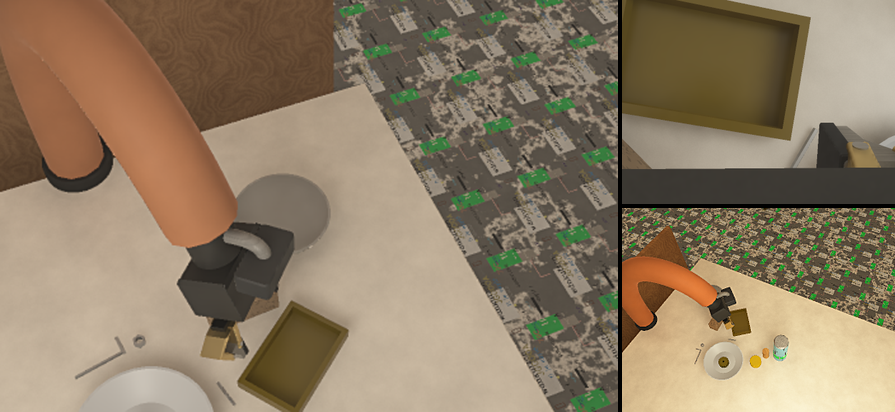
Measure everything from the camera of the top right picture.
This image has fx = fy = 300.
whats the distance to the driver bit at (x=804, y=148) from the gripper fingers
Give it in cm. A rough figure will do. 10 cm
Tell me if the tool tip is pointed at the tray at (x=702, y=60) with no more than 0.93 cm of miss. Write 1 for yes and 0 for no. 0
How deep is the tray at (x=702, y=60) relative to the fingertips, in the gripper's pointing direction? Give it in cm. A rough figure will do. 9 cm
